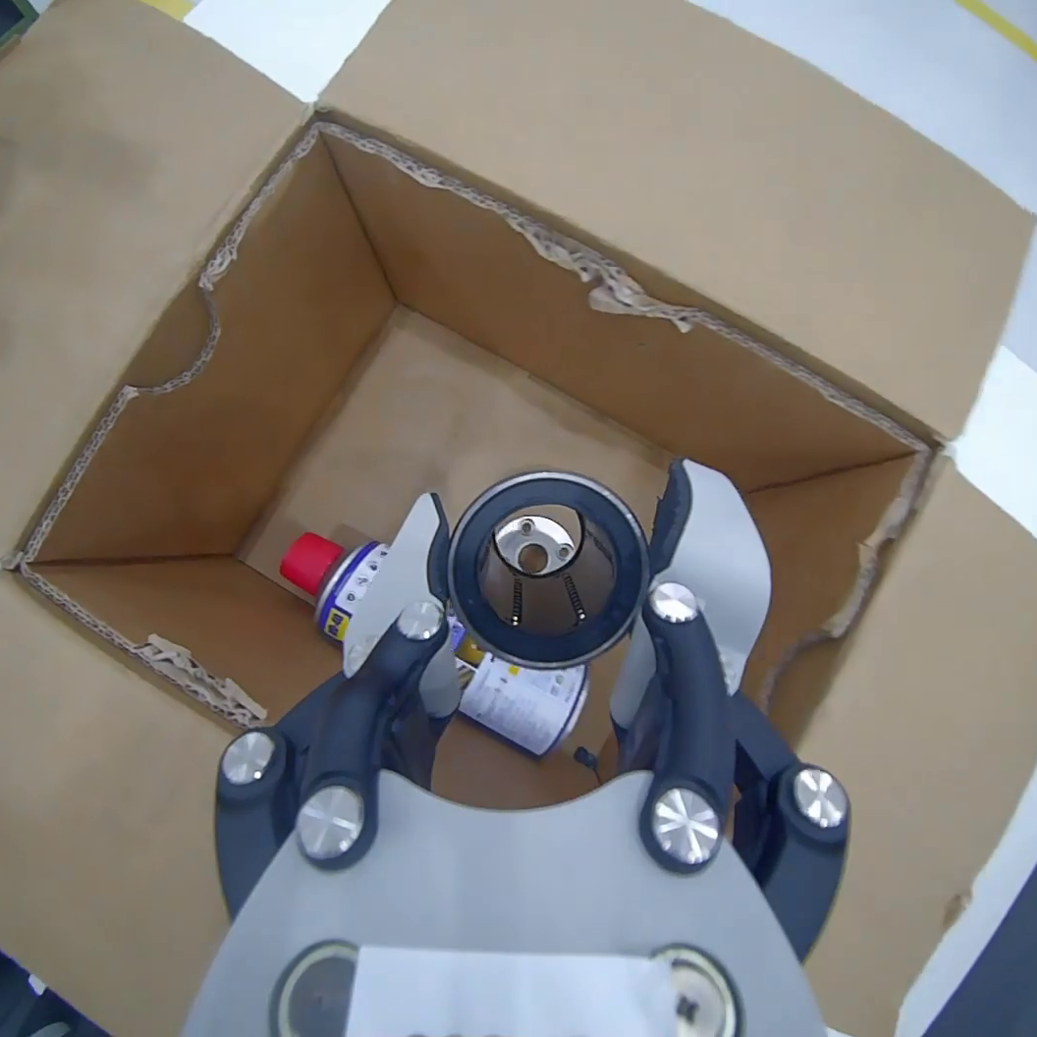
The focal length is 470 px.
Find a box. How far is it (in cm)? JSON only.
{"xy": [547, 322], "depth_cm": 25.5}
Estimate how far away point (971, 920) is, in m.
0.320
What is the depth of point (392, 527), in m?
0.324
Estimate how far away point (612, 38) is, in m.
0.188
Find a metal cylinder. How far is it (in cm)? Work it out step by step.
Position in the image: (596, 627)
Edges: (548, 471), (548, 669)
Size in the image = 669 - 471 = 198 px
True size: about 4.5 cm
Distance = focal length * true size / size in the image = 470 * 4.5 / 198 = 10.7 cm
